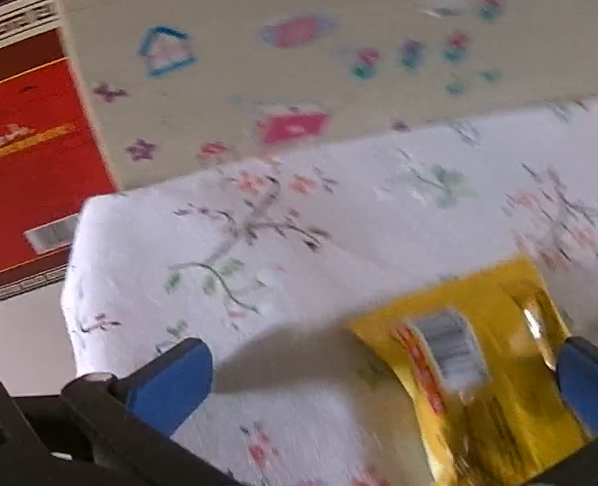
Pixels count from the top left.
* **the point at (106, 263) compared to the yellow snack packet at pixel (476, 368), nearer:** The yellow snack packet at pixel (476, 368).
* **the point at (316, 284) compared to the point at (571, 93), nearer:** The point at (316, 284).
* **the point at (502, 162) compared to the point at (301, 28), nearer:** The point at (301, 28).
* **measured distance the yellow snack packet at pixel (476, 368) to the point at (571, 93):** 165 millimetres.
